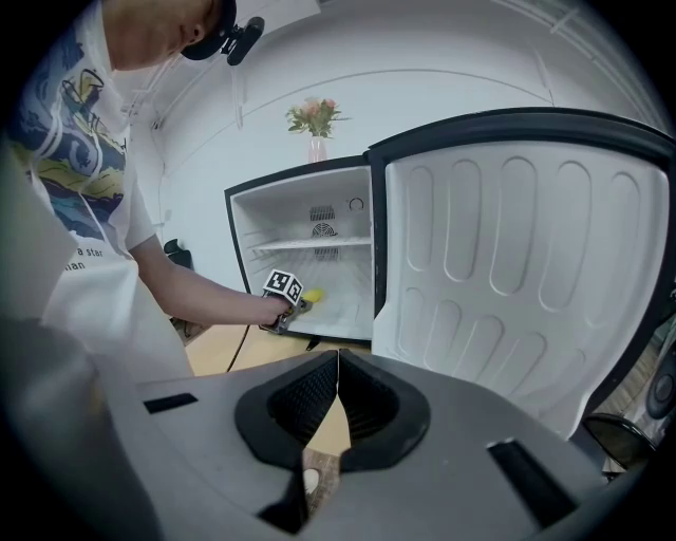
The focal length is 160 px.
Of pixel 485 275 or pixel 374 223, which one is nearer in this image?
pixel 485 275

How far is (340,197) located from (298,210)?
0.161 metres

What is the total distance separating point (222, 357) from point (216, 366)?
0.120 ft

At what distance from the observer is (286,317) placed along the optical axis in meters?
0.435

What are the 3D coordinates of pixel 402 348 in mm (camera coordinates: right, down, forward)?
(128, 155, 295)

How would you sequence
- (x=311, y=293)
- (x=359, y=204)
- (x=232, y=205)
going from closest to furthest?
(x=232, y=205) → (x=359, y=204) → (x=311, y=293)

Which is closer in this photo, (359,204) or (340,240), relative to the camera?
(340,240)

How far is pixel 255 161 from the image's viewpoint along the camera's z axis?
1.031 metres

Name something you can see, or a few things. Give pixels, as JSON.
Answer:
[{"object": "flower vase", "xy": [314, 115]}]

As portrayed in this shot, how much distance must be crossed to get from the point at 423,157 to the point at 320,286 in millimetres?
538

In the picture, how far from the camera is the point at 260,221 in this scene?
1.532 feet

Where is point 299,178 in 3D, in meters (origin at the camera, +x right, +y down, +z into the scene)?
(-0.085, -0.197, 0.301)

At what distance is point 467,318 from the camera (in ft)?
0.581

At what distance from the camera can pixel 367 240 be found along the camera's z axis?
0.377 m

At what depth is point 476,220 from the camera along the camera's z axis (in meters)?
0.141

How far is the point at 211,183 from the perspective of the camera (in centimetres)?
121.2

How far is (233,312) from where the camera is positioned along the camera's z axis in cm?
29.2

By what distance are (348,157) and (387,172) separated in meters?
0.112
